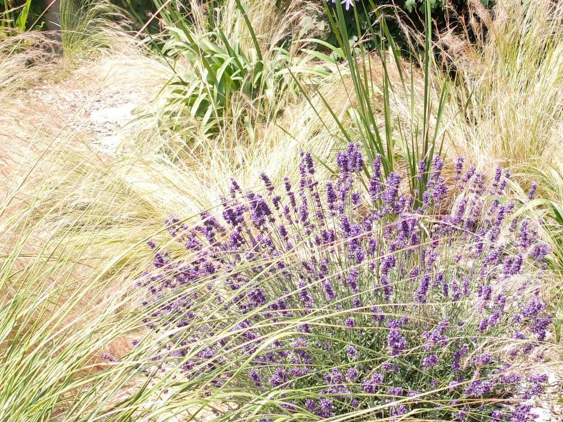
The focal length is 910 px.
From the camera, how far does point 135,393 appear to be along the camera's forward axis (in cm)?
184

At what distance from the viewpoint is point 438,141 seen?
375 centimetres

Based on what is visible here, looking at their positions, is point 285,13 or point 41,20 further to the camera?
point 41,20

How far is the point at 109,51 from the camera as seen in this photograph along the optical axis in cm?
701

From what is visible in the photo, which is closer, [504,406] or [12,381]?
[12,381]

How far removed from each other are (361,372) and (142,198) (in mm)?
1512

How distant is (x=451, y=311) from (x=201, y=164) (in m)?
1.53

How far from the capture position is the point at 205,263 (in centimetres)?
265

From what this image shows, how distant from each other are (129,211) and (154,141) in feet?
4.35

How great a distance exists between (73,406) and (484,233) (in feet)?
4.58

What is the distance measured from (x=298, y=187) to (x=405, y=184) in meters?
0.43

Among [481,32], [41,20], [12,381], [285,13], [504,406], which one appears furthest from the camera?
[41,20]

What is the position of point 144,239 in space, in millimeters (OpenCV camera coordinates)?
(-469, 100, 3210)

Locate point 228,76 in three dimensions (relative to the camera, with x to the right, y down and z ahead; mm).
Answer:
(-271, -704, 4878)

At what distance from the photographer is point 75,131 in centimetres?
268

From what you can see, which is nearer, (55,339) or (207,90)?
(55,339)

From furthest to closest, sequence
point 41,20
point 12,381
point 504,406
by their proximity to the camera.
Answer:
point 41,20 > point 504,406 > point 12,381

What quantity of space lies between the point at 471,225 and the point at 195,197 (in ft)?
3.49

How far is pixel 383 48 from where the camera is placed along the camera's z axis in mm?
3337

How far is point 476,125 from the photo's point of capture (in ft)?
12.7

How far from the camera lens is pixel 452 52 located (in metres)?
4.48

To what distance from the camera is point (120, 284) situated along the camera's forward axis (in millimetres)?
2519

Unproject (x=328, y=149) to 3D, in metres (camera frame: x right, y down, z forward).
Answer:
(0.20, -0.26, 3.79)
